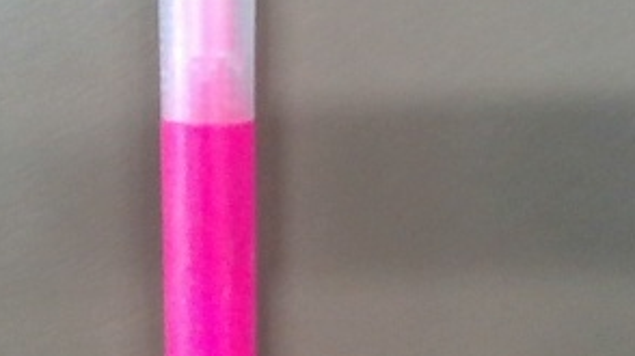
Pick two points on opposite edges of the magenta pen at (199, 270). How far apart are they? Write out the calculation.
Real span ≈ 1.5 cm
Edges: (163, 271), (258, 270)
Span in the image = sqrt((258 - 163)^2 + (271 - 270)^2) = 95 px
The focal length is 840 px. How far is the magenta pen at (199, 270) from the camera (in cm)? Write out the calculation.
Distance from the camera = focal length * real span / span in the image = 840 * 1.5 / 95 = 13.3 cm
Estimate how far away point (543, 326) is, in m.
0.15
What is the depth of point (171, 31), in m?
0.13
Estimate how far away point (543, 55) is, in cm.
13.9
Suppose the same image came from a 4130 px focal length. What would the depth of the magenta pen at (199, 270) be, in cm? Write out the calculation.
Distance from the camera = focal length * real span / span in the image = 4130 * 1.5 / 95 = 65.2 cm
